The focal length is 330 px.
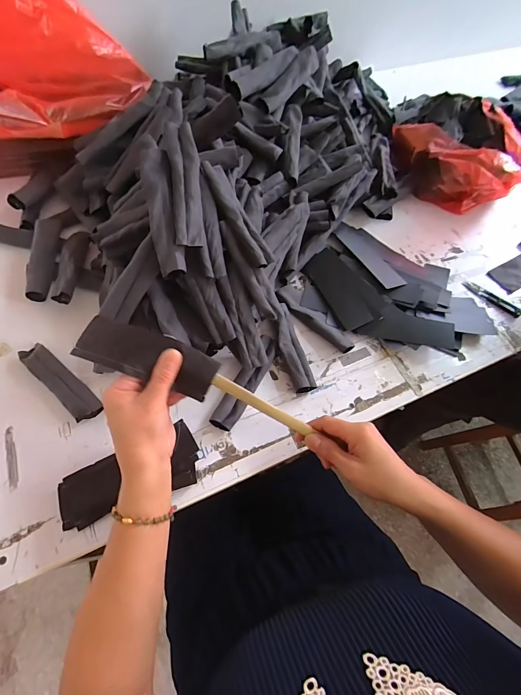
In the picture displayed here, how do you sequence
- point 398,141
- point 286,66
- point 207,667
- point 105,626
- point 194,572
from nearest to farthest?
1. point 105,626
2. point 207,667
3. point 194,572
4. point 286,66
5. point 398,141

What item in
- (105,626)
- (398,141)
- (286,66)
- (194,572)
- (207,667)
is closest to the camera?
(105,626)

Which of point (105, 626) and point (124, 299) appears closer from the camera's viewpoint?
point (105, 626)

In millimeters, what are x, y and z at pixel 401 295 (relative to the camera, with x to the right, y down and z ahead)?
(231, -84, 534)

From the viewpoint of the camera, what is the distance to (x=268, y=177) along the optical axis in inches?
22.34

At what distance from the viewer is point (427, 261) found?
608 mm

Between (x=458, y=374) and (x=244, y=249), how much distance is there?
1.211ft

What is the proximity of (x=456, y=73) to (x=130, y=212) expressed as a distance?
115.8 centimetres

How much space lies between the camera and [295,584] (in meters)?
0.414

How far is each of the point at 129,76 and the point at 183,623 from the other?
938 mm

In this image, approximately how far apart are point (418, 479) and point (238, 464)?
0.685 feet

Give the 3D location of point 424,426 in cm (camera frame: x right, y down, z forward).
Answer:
(48.6, 23.5, 96.9)

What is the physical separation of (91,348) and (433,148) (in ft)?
2.259

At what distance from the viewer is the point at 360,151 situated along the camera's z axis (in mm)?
636

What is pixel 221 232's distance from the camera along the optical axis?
436 millimetres

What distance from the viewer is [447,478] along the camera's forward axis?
3.769 ft

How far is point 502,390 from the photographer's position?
28.65 inches

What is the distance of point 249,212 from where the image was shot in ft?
1.617

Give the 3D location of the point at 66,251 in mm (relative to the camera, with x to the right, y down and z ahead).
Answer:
(-309, -154, 521)

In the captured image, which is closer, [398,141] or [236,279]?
[236,279]

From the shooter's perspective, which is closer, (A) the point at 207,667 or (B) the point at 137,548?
(B) the point at 137,548

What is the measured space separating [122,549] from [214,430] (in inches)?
6.58

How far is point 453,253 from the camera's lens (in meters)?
0.612
